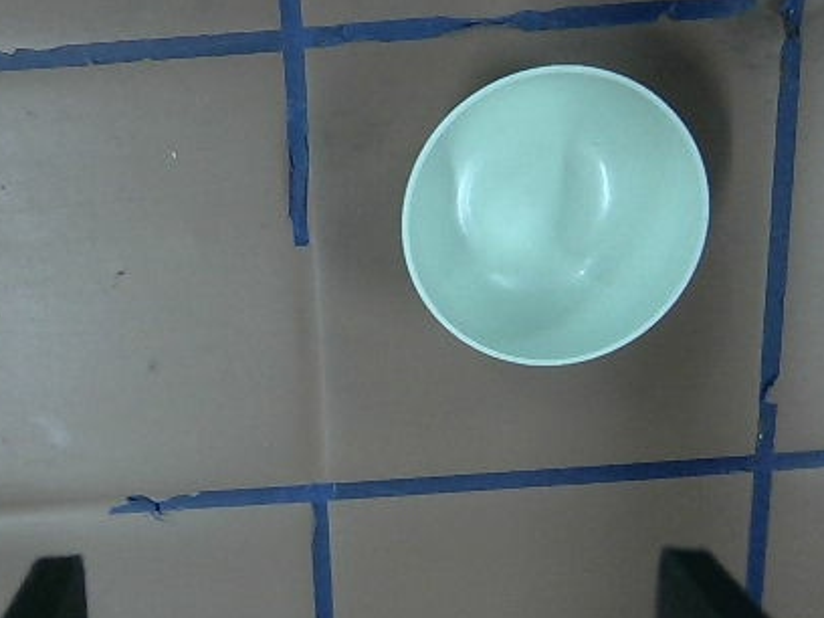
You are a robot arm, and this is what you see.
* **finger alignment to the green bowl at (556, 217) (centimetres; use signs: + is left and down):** [-12, -4]
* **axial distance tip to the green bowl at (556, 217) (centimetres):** 31
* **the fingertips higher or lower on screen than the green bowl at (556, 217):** lower
